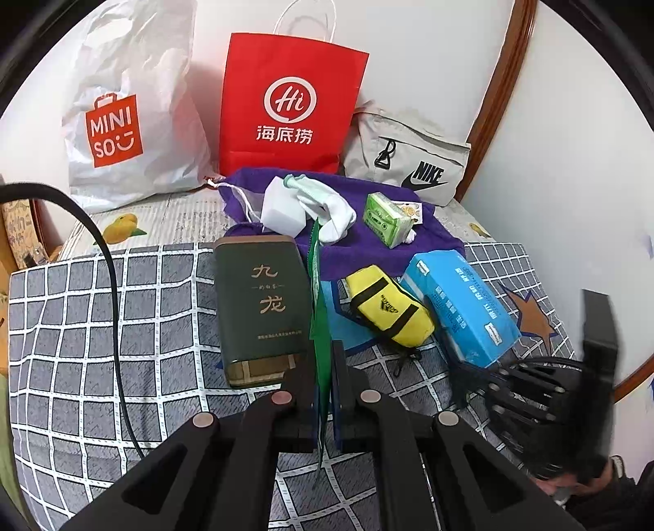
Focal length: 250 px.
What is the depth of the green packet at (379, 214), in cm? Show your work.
Physical size ≈ 8.1 cm
Edge pixels: (365, 202), (406, 238)
Apparent size = √((406 − 365)² + (238 − 202)²) = 55 px
Distance from the camera = focal length × physical size ÷ apparent size = 250 × 8.1 ÷ 55 = 36.8 cm
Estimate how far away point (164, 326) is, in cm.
20.0
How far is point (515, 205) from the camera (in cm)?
57.0
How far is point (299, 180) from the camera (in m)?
0.306
